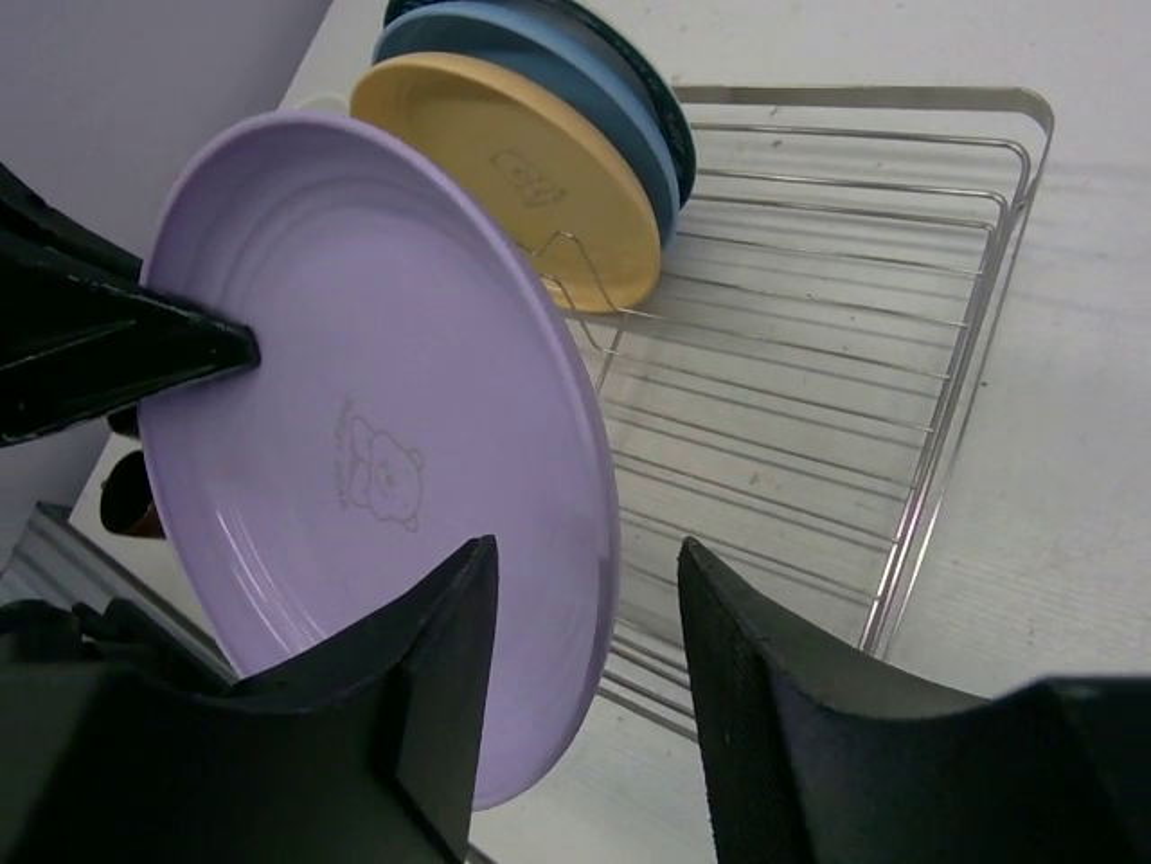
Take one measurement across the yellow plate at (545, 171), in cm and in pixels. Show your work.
Actual size ≈ 17.5 cm
Opposite edges: (401, 56), (653, 284)
Size in the image = √((653 − 401)² + (284 − 56)²) = 340 px
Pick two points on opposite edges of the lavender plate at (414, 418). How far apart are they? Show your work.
Actual size ≈ 18.1 cm
Opposite edges: (223, 135), (535, 779)
Size in the image = √((535 − 223)² + (779 − 135)²) = 716 px
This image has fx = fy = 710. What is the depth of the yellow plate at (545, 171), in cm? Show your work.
Distance = focal length × actual size ÷ size in the image = 710 × 17.5 ÷ 340 = 36.5 cm
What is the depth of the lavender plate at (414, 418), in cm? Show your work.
Distance = focal length × actual size ÷ size in the image = 710 × 18.1 ÷ 716 = 17.9 cm
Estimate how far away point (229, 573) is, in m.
0.25
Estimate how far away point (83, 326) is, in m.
0.21
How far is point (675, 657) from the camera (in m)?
0.40
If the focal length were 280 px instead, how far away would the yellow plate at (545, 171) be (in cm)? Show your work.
Distance = focal length × actual size ÷ size in the image = 280 × 17.5 ÷ 340 = 14.4 cm
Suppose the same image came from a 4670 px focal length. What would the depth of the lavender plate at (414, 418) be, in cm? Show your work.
Distance = focal length × actual size ÷ size in the image = 4670 × 18.1 ÷ 716 = 118.1 cm
